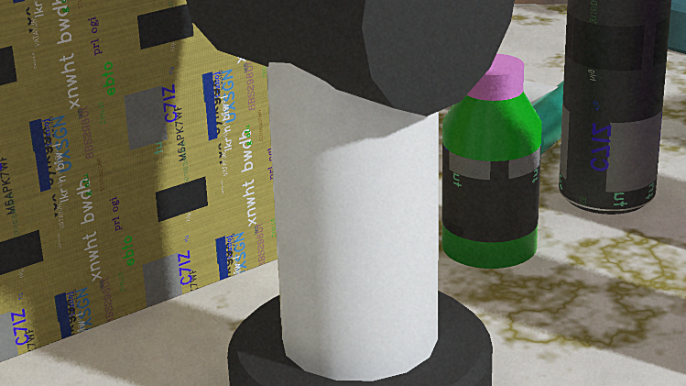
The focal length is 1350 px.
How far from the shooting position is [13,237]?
598 mm

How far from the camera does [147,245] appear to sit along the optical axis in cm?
64.3

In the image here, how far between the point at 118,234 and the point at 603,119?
25.7 cm

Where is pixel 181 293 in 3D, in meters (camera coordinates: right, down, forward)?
(-0.079, 0.049, 0.665)

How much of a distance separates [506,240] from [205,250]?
149 mm

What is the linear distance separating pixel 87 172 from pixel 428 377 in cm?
18.6

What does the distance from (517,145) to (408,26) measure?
0.211m

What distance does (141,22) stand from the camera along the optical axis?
600 mm

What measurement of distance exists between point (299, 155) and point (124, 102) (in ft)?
0.463

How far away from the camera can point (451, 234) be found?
26.98 inches

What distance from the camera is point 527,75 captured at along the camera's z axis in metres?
0.919

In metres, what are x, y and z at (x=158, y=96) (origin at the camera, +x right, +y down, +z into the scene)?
(-0.084, -0.044, 0.619)

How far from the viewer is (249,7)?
474mm

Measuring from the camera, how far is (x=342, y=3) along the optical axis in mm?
441

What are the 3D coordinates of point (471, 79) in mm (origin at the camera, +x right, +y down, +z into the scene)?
(46, -41, 489)

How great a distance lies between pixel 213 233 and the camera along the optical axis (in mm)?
665

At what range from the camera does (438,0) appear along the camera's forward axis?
462 mm

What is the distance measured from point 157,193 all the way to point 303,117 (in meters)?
0.166
